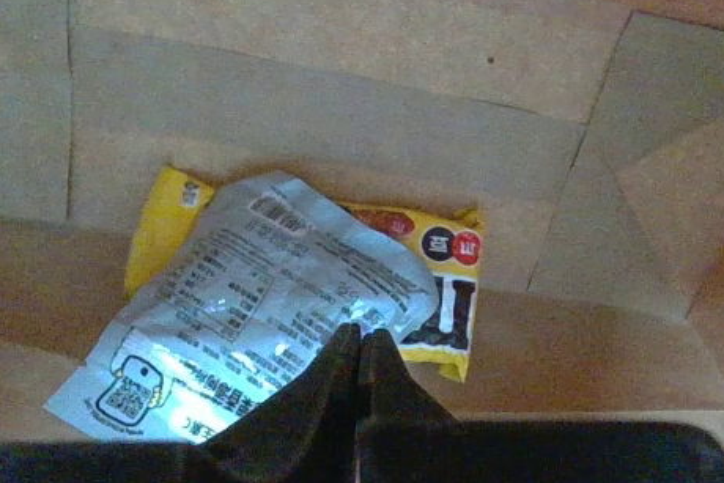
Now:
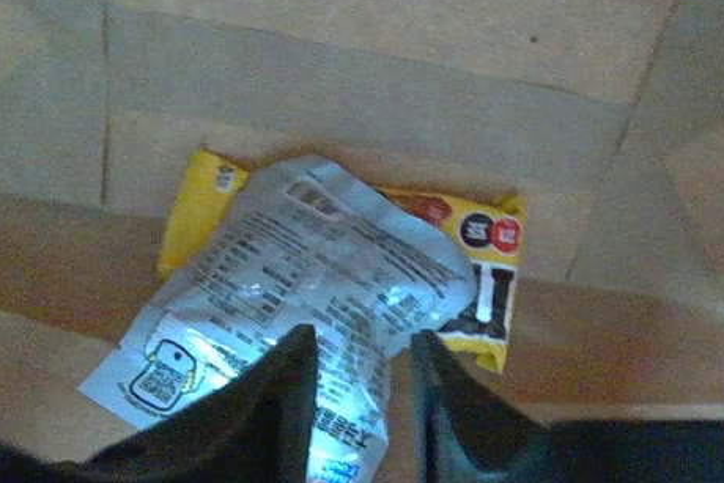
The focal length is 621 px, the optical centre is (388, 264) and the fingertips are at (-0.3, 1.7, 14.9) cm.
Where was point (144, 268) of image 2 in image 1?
[109, 284]
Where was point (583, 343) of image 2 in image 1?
[543, 352]
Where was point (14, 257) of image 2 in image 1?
out of view
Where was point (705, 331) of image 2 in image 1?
[660, 339]
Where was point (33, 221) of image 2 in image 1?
out of view
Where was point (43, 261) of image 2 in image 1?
[5, 279]
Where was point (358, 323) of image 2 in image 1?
[323, 336]
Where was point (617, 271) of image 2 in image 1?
[576, 281]
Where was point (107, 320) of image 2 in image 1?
[72, 336]
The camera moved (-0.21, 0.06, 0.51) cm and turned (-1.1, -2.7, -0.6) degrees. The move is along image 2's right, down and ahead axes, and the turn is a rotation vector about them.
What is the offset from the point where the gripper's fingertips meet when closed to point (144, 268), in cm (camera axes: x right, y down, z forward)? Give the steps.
Same point in image 1: (109, 284)
Lens distortion: small
Without the rotation = (109, 284) rotated by (1.1, 2.7, 0.6) degrees = (143, 269)
Parallax in x = 143 − 144 = -1 px, too small to triangulate
Estimated depth ≈ 22.0 cm
Right of the camera = (x − centre x) × depth ÷ focal length = (144 − 388) × 22.0 ÷ 621 = -8.6 cm
Down from the camera = (y − centre y) × depth ÷ focal length = (268 − 264) × 22.0 ÷ 621 = 0.1 cm
Offset = (right, down, depth) − fingertips = (-8.6, 0.1, 22.0) − (-0.3, 1.7, 14.9) = (-8.3, -1.6, 7.1) cm
Would closing now pinch that exact spot? no
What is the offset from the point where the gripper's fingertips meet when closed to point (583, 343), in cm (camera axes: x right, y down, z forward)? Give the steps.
Same point in image 1: (543, 352)
Lens distortion: small
Without the rotation = (543, 352) rotated by (1.1, 2.7, 0.6) degrees = (573, 343)
Parallax in x = 573 − 583 = -10 px
Pixels from centre = 573 − 388 = 185 px
Depth = (focal length × move right − pixels from centre × move ahead) ÷ parallax = (621 × (-0.21) − 185 × 0.51) ÷ (-10) = (-130.41 − 94.35) ÷ (-10) = -224.76 ÷ (-10) = 22.5 cm
Right of the camera = (x − centre x) × depth ÷ focal length = (583 − 388) × 22.5 ÷ 621 = 7.1 cm
Down from the camera = (y − centre y) × depth ÷ focal length = (343 − 264) × 22.5 ÷ 621 = 2.9 cm
Offset = (right, down, depth) − fingertips = (7.1, 2.9, 22.5) − (-0.3, 1.7, 14.9) = (7.4, 1.2, 7.6) cm
Would closing now pinch that exact spot? no
